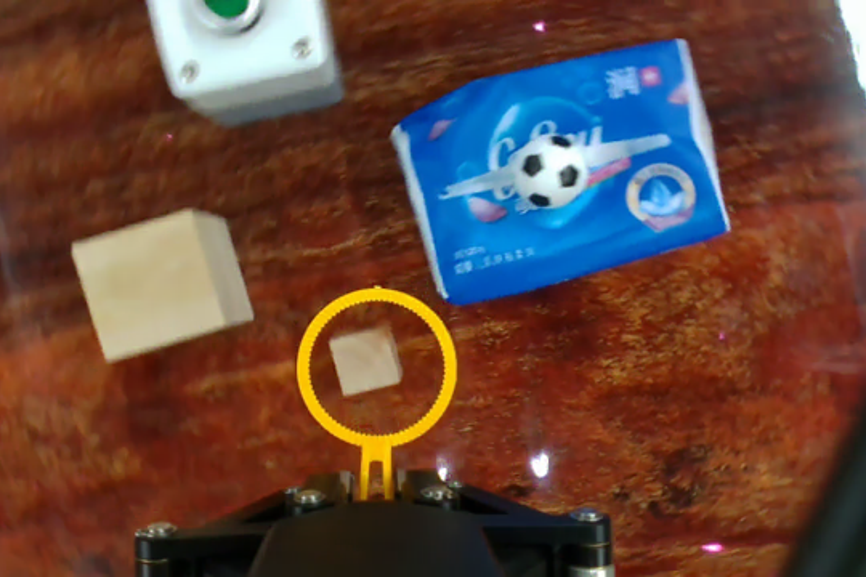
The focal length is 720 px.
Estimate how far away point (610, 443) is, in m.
0.397
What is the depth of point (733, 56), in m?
0.386
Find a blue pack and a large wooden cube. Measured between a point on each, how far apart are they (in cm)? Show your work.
Blue pack: pixel (558, 165), depth: about 33.7 cm
Large wooden cube: pixel (156, 266), depth: about 34.8 cm
Offset across the image: about 19.6 cm
Depth offset = 34.8 - 33.7 = 1.1 cm
Distance = sqrt(offset across the image^2 + depth offset^2) = sqrt(19.6^2 + 1.1^2) = 19.6 cm
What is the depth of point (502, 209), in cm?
35.8
